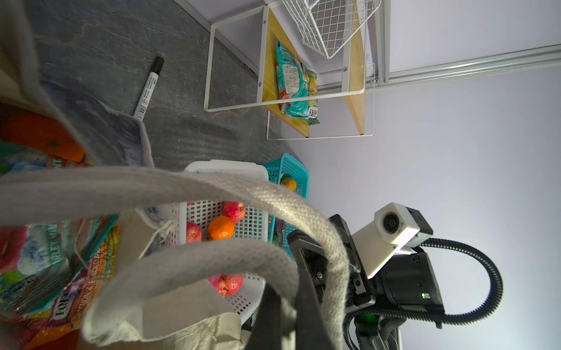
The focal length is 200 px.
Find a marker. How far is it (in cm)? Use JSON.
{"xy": [139, 113], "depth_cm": 34.0}
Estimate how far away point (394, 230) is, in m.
0.20
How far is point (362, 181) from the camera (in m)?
0.75
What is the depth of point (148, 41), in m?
0.36
